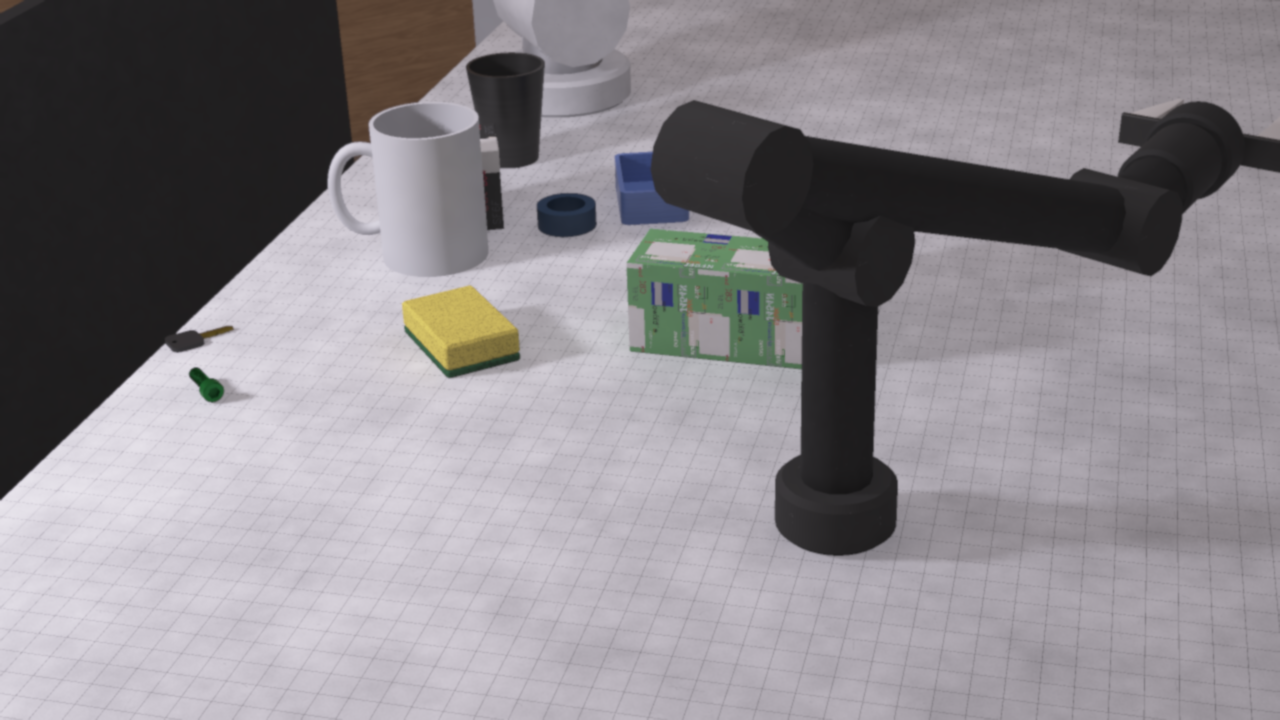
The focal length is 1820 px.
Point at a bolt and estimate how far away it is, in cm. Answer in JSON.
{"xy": [207, 385], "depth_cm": 124.1}
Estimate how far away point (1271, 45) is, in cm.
185.6
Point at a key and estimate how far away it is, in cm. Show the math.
Position in the image: (193, 338)
Edges: (168, 345), (233, 328)
Apparent size = sqrt((233 - 168)^2 + (345 - 328)^2) = 67 px
Physical size: about 4.9 cm
Distance from the camera = focal length * physical size / apparent size = 1820 * 4.9 / 67 = 133.1 cm
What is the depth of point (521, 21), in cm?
170.9
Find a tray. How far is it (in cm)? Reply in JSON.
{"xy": [641, 193], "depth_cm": 148.6}
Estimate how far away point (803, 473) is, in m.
1.063
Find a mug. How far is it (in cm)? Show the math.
Position in the image: (422, 188)
Edges: (399, 106), (412, 275)
Apparent size = sqrt((412 - 399)^2 + (275 - 106)^2) = 169 px
Physical size: about 13.7 cm
Distance from the camera = focal length * physical size / apparent size = 1820 * 13.7 / 169 = 147.5 cm
